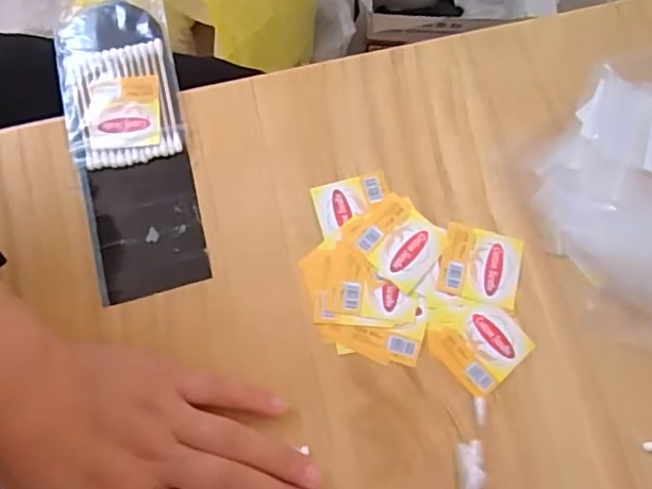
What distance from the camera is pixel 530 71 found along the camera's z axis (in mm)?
371

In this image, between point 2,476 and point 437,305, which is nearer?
point 2,476

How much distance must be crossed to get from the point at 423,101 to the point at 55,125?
0.708 ft

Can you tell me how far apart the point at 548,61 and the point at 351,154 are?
13.3 centimetres

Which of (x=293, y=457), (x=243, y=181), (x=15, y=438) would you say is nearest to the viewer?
(x=15, y=438)

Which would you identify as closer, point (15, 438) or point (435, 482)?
point (15, 438)

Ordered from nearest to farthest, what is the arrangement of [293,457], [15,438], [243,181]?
[15,438] → [293,457] → [243,181]

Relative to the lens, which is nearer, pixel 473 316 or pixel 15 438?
pixel 15 438

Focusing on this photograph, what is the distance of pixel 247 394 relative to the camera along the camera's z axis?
315mm

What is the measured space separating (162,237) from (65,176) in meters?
0.066

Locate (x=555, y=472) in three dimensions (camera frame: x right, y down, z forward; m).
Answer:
(0.117, 0.116, 0.330)

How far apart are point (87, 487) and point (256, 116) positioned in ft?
0.689

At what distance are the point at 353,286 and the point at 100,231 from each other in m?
0.143

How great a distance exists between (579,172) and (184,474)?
0.251 meters

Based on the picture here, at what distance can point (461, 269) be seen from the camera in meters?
0.341

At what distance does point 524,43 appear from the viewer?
0.374 meters

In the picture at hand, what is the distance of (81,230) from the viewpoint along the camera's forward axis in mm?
338

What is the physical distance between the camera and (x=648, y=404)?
13.20 inches

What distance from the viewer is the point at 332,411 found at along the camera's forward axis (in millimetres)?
327

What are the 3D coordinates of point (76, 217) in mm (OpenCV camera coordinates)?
(-139, -15, 340)

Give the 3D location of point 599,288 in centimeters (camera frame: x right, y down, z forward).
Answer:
(14.6, 2.3, 34.1)

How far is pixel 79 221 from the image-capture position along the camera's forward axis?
0.341m

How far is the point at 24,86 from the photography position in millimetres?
362
